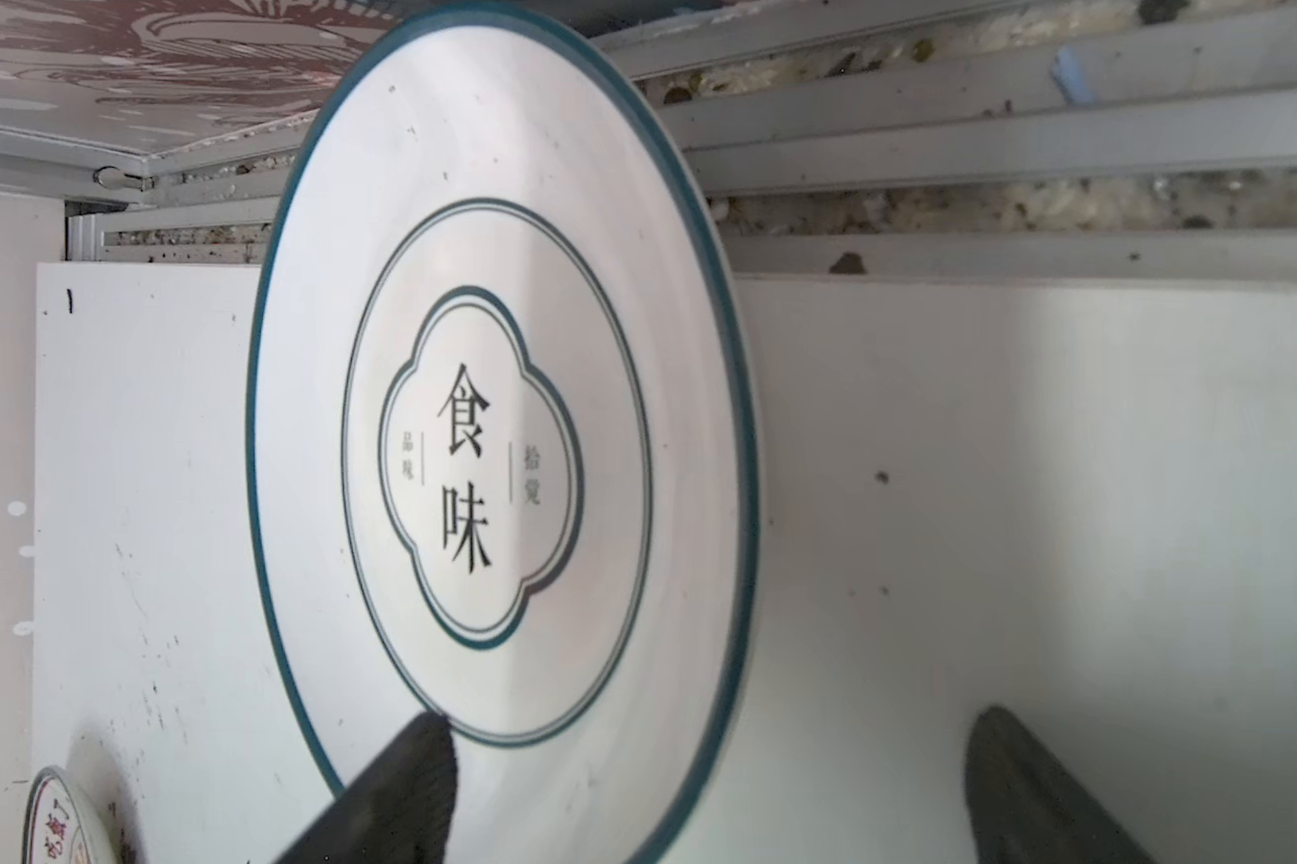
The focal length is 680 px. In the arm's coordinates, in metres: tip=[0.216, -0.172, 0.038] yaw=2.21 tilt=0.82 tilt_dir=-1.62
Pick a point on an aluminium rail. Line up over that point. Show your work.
Aluminium rail: pixel (1055, 132)
Where the gripper would land: (799, 680)
Gap right in the picture ~ 0.035 m
Gap up in the picture ~ 0.086 m
Picture right, in the arm's axes = (cos(yaw), sin(yaw)) = (cos(2.21), sin(2.21)) = (-0.597, 0.803)
Picture up, in the arm's axes = (-sin(yaw), cos(yaw)) = (-0.803, -0.597)
Move = gap right * picture right + gap up * picture up = 0.035 * (-0.597, 0.803) + 0.086 * (-0.803, -0.597) = (-0.090, -0.023) m
New position = tip + move = (0.216, -0.172) + (-0.090, -0.023) = (0.126, -0.195) m
Distance to move = sqrt((-0.090)**2 + (-0.023)**2) = 0.093 m
Lined up already (within 0.02 m)? 0.093 >= 0.02, so no
